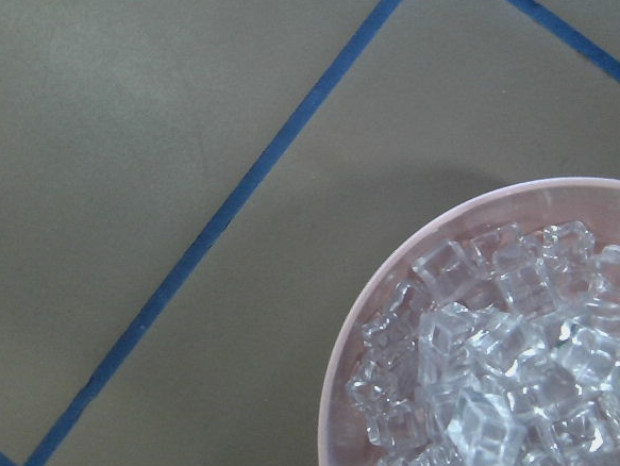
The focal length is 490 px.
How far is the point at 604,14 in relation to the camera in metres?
0.289

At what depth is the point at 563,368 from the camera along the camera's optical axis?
0.708ft

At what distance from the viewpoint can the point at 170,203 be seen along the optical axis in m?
0.295

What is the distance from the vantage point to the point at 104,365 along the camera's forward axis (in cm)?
29.3

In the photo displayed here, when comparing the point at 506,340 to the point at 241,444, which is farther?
the point at 241,444

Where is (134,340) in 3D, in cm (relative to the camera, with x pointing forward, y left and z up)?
(29.3, 10.4, -6.4)

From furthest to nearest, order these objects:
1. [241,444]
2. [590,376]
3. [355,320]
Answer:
[241,444] → [590,376] → [355,320]

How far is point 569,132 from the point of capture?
28.8cm

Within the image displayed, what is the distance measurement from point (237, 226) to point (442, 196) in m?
0.123

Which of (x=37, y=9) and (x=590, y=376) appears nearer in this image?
(x=590, y=376)

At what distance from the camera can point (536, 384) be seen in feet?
0.713

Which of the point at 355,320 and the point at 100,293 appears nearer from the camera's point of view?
the point at 355,320

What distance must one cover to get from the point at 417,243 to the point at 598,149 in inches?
6.58

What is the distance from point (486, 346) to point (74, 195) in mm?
245

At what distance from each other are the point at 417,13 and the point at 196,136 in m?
0.152

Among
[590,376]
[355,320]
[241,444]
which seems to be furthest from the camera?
[241,444]

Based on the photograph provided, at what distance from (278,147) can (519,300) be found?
0.157 meters

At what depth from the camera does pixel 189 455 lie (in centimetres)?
28.9

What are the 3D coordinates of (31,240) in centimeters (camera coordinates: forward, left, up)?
(29.7, 16.8, -0.5)

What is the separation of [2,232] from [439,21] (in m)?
0.292

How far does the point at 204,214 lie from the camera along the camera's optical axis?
0.964ft

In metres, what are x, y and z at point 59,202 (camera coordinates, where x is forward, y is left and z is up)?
(0.298, 0.151, 0.018)

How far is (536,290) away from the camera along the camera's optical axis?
229 millimetres
